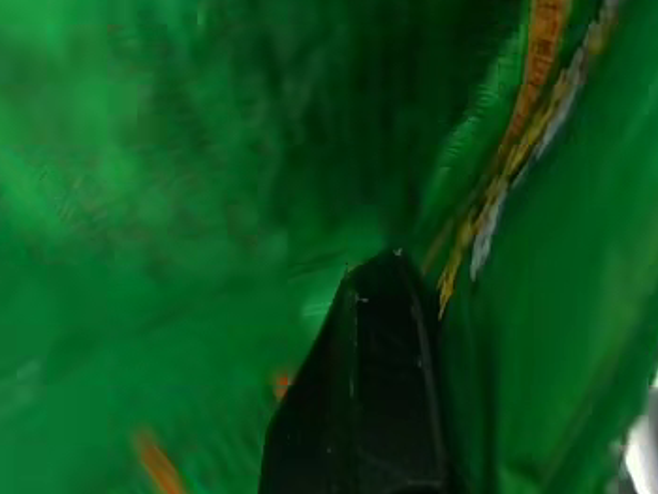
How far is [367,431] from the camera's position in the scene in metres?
0.065

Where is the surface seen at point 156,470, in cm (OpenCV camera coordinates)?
(-2.6, 3.4, 11.2)

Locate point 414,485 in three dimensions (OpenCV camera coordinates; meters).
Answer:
(0.007, 0.019, 0.060)

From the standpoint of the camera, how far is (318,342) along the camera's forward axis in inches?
3.05

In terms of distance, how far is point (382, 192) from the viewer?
96mm

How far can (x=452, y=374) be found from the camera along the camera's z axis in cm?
6.9

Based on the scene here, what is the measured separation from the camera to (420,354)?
7.1cm

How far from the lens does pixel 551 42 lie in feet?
0.215

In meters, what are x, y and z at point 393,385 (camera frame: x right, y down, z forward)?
(0.006, 0.013, 0.068)

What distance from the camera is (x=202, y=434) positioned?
110 mm

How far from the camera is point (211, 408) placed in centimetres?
10.9

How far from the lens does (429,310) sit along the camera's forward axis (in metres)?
0.076
